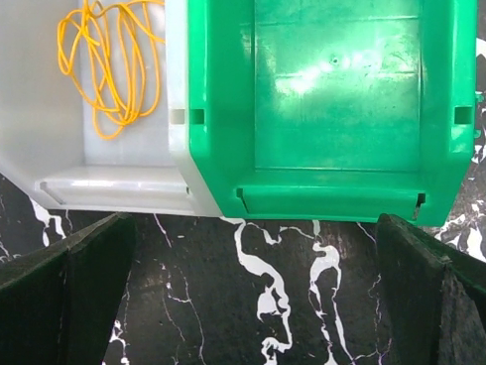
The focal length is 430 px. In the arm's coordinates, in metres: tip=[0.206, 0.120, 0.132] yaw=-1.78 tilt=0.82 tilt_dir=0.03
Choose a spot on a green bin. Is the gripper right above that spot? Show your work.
Green bin: pixel (340, 180)
Where the gripper would land: (294, 194)
Error right in the image: about 0.022 m
Error up in the image: about 0.006 m
Image right, in the arm's axes = (cos(yaw), sin(yaw)) = (cos(-1.78), sin(-1.78)) = (-0.208, -0.978)
Image up, in the arm's axes = (-sin(yaw), cos(yaw)) = (0.978, -0.208)
Move = error right * image right + error up * image up = 0.022 * (-0.208, -0.978) + 0.006 * (0.978, -0.208) = (0.001, -0.023) m
New position = tip + move = (0.206, 0.120) + (0.001, -0.023) = (0.207, 0.097) m
Distance to move = sqrt(0.001^2 + (-0.023)^2) = 0.023 m
Lined up (within 0.02 m)? 0.023 >= 0.02, so no
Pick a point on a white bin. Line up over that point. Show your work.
White bin: pixel (4, 129)
Where the gripper would land: (294, 194)
Error right in the image: about -0.153 m
Error up in the image: about 0.035 m
Image right, in the arm's axes = (cos(yaw), sin(yaw)) = (cos(-1.78), sin(-1.78)) = (-0.208, -0.978)
Image up, in the arm's axes = (-sin(yaw), cos(yaw)) = (0.978, -0.208)
Move = error right * image right + error up * image up = -0.153 * (-0.208, -0.978) + 0.035 * (0.978, -0.208) = (0.066, 0.142) m
New position = tip + move = (0.206, 0.120) + (0.066, 0.142) = (0.272, 0.262) m
Distance to move = sqrt(0.066^2 + 0.142^2) = 0.157 m
Lined up before the move (within 0.02 m)? 0.157 >= 0.02, so no
